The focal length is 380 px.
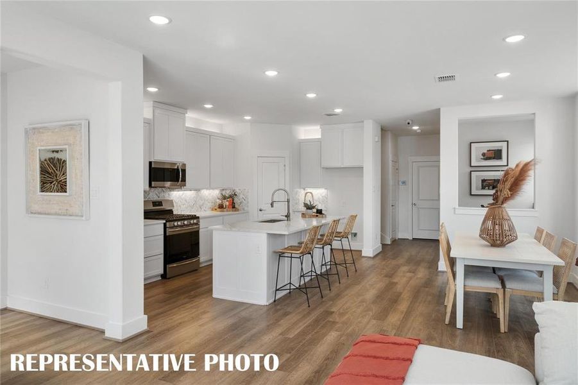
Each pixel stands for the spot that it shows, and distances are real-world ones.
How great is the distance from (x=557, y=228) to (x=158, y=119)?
6177mm

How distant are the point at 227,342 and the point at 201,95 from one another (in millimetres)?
3454

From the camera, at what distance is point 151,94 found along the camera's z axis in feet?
17.5

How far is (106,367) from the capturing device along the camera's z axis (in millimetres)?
2947

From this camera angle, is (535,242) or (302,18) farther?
(535,242)

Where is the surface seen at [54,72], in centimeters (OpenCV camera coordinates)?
(-247, -126, 400)

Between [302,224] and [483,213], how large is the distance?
2.95 meters

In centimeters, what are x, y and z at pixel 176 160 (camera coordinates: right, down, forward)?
(-184, -53, 620)

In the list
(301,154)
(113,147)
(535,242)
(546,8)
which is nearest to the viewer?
(546,8)

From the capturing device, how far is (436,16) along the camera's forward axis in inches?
113

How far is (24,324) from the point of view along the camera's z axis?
12.7 feet

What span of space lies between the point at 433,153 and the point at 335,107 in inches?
175

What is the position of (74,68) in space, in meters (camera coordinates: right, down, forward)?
(-1.74, -1.00, 3.08)

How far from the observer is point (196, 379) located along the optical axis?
2.76m

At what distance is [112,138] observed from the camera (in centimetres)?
349

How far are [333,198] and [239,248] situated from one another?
4.19 meters

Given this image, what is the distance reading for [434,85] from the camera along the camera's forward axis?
483cm

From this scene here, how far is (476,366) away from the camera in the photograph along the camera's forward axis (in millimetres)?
1854

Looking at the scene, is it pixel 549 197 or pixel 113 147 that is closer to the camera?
pixel 113 147

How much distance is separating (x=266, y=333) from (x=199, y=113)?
14.6 feet

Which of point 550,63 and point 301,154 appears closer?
point 550,63

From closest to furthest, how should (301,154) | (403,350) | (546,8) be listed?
(403,350) < (546,8) < (301,154)

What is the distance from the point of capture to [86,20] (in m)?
2.94
